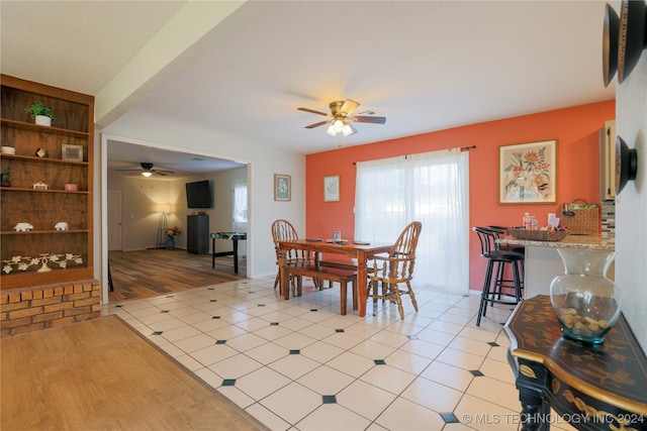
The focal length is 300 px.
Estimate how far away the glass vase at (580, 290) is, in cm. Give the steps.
Edge pixels: (584, 249), (584, 342)
True span: about 30.0 cm
Span in pixels = 342 - 249 = 93 px
Distance from the camera = focal length * true span / span in pixels = 300 * 30.0 / 93 = 96.8 cm
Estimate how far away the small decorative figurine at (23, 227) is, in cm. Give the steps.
Edge pixels: (13, 228), (33, 228)
True span: about 19.9 cm
Span in pixels = 33 - 13 = 20 px
Distance from the camera = focal length * true span / span in pixels = 300 * 19.9 / 20 = 298.5 cm
